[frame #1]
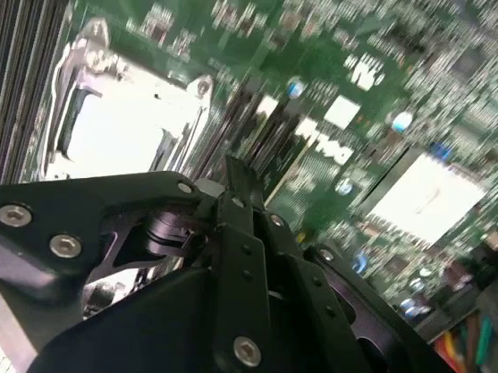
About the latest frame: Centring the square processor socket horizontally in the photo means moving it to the left.
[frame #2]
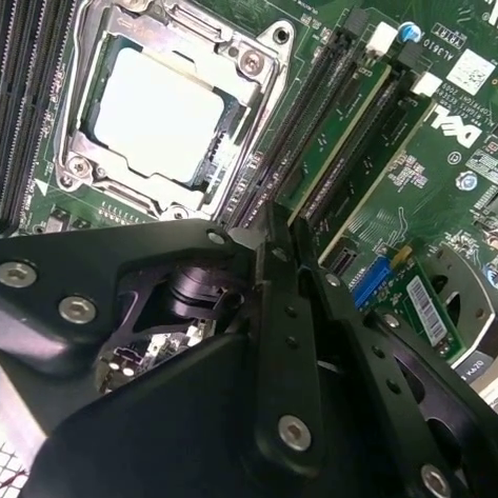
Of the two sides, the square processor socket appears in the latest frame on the left.
